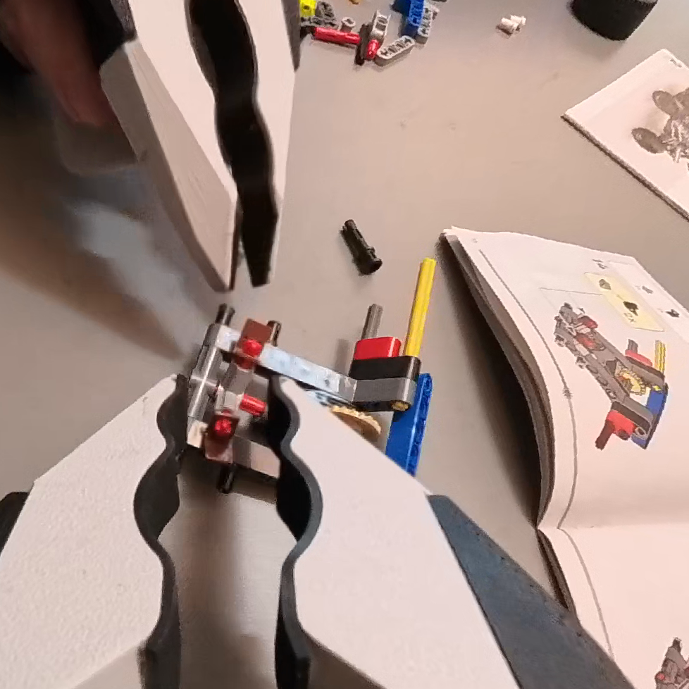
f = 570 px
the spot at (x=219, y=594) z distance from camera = 15cm
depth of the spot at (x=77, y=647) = 6cm
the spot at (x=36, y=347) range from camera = 16cm
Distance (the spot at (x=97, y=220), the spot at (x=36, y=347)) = 6cm
